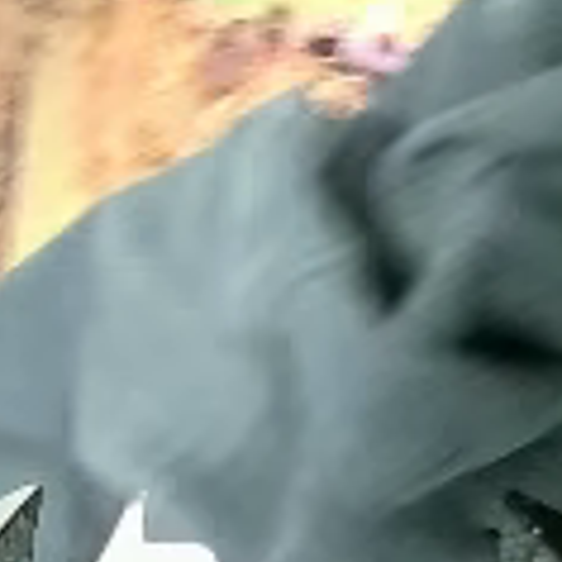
Prompt: I want to know how far pixel (88, 135) is from pixel (97, 21). Report lengths in cm. Return JSON.
Response: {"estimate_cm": 5.5}

Prompt: Tell me the distance from the viewpoint to pixel (378, 30). Report lengths in cm. Return JSON.
Response: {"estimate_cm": 45.3}

Prompt: Can you measure pixel (302, 26) to pixel (345, 73) (cm)? Return JSON.
Response: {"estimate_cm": 2.9}

